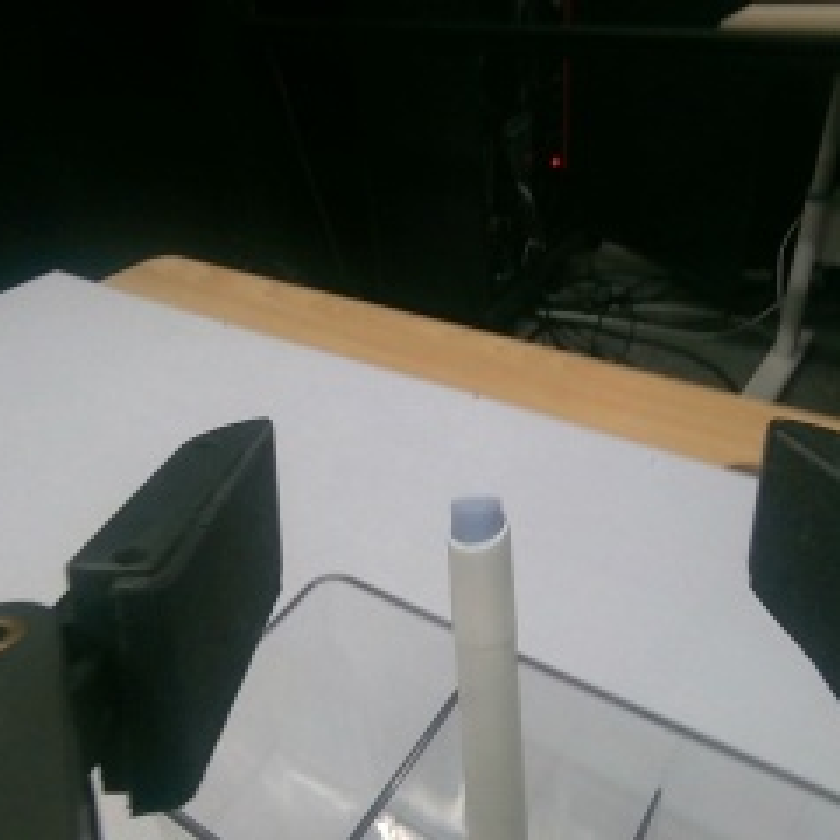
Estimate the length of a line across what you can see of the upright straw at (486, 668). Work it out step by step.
Real size ≈ 1.2 cm
Edge pixels: (455, 670), (514, 667)
Apparent size = √((514 − 455)² + (670 − 667)²) = 59 px
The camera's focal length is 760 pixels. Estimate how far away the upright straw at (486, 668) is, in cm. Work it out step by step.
Distance = focal length × real size ÷ apparent size = 760 × 1.2 ÷ 59 = 15.5 cm
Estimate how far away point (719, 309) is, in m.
1.993
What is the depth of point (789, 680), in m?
0.263
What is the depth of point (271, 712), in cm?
16.7
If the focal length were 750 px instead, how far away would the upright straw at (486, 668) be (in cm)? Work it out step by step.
Distance = focal length × real size ÷ apparent size = 750 × 1.2 ÷ 59 = 15.3 cm
